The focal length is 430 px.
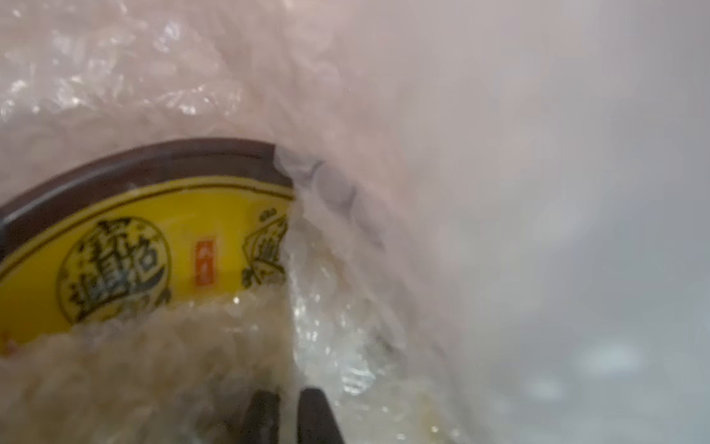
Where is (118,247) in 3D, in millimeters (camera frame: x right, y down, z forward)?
(-51, 5, 85)

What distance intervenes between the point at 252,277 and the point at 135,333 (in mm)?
29

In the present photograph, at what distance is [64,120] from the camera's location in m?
0.078

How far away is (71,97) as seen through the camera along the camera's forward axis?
3.06 inches

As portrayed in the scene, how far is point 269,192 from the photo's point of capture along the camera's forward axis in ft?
0.356

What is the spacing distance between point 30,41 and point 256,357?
8.1 cm

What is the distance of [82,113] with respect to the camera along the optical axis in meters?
0.080

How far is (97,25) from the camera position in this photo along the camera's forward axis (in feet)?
0.262

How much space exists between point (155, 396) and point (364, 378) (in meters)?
0.052

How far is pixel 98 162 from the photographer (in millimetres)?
79

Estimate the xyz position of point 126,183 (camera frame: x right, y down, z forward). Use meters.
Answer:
(-0.048, -0.007, 0.083)

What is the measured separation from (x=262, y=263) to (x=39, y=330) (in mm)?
50

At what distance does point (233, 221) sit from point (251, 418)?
40 millimetres

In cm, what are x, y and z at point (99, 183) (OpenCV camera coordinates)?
(-5.2, -0.7, 7.9)

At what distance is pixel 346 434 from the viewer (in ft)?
0.363

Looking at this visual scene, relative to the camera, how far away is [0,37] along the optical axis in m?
0.069

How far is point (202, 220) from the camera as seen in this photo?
0.317 ft

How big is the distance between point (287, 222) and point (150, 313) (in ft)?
0.130
